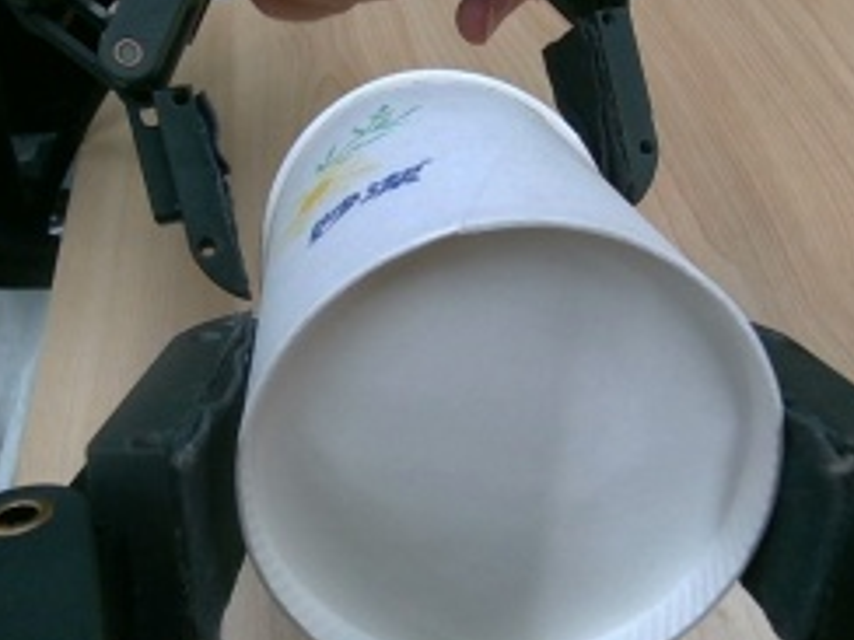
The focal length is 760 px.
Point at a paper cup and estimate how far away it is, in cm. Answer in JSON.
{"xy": [509, 445], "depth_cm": 7.6}
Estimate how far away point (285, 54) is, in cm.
38.4
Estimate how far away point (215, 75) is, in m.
0.38
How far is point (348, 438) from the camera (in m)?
0.08
